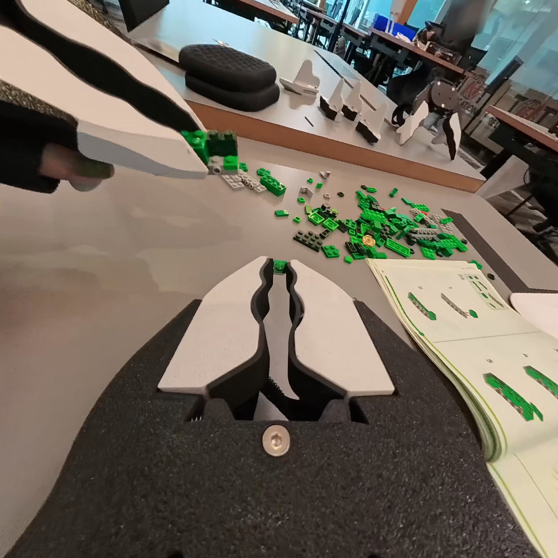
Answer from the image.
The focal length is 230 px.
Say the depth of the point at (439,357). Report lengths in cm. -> The camera is 19.4 cm from the point at (439,357).
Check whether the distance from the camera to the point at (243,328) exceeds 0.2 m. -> No
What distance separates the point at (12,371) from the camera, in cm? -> It's roughly 12.6 cm from the lens.
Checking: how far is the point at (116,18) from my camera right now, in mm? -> Approximately 2853 mm.
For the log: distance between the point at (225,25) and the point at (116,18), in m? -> The distance is about 3.592 m.
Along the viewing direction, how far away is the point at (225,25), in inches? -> About 31.1 in from the camera.
